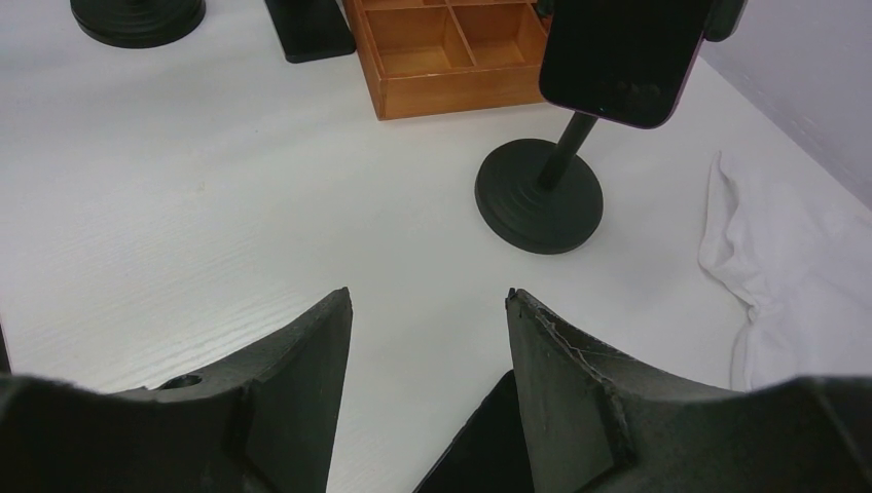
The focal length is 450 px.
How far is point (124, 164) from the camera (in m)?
0.35
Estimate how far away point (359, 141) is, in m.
0.39
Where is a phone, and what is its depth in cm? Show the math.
Location: (625, 43)
Edge pixels: (548, 38), (690, 66)
Size in the image = √((690 − 548)² + (66 − 38)²) = 145 px
Actual size ≈ 6.8 cm
Depth = focal length × actual size / size in the image = 450 × 6.8 / 145 = 21.1 cm
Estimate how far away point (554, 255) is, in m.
0.37
